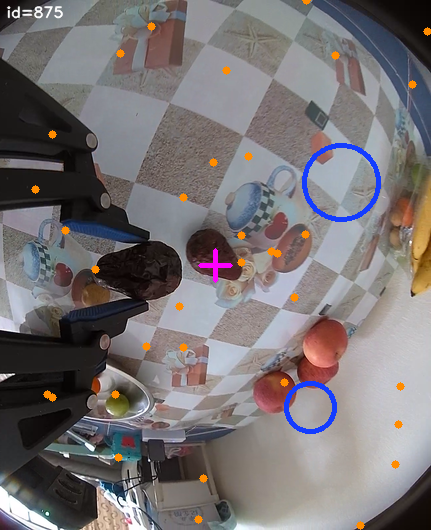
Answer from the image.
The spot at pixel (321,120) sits 12.1 cm from the camera.
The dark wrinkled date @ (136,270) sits 10.5 cm from the camera.
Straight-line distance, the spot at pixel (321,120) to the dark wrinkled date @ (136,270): 19.7 cm.
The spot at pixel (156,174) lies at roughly 13.5 cm from the camera.
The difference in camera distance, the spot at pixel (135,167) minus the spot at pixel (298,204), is -3.1 cm.
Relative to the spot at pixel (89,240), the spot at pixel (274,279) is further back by 4.6 cm.
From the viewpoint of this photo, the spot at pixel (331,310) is 25.2 cm away.
